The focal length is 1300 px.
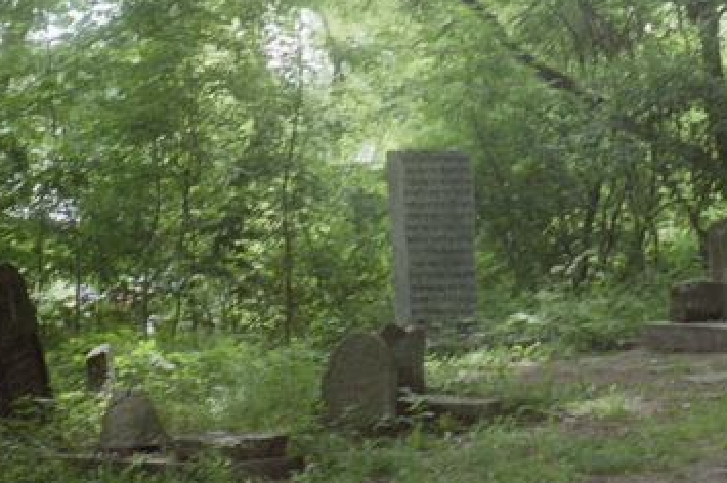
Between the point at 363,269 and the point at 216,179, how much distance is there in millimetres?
2118

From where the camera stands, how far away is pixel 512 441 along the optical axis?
23.2 feet

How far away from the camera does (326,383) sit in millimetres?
7857

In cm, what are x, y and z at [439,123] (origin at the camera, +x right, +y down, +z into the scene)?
(92, -144, 1582)

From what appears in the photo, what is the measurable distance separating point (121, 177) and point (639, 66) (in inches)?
222

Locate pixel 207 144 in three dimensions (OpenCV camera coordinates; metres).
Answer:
(-1.68, -1.06, 14.25)

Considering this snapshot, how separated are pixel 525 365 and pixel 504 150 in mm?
5113

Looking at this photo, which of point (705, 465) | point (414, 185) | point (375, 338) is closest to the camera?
point (705, 465)

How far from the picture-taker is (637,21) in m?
15.1

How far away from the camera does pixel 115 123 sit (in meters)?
13.8

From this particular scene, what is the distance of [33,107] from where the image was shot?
14.2 meters

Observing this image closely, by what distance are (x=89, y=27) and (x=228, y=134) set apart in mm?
2226

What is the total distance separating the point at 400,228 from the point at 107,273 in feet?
10.5

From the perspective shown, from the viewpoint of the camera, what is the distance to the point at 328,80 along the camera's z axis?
50.8ft

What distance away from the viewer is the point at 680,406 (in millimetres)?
8071

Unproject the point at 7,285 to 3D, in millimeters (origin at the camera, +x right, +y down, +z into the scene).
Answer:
(-2243, 275, 8432)

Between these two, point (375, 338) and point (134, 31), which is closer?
point (375, 338)

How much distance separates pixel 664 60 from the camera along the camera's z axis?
13.9 metres

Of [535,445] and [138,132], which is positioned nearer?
[535,445]

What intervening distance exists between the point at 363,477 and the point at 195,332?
6.83 metres

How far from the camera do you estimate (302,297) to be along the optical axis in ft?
48.9

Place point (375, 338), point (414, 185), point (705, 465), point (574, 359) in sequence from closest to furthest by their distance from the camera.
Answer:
point (705, 465) < point (375, 338) < point (574, 359) < point (414, 185)

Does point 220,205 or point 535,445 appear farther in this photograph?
point 220,205
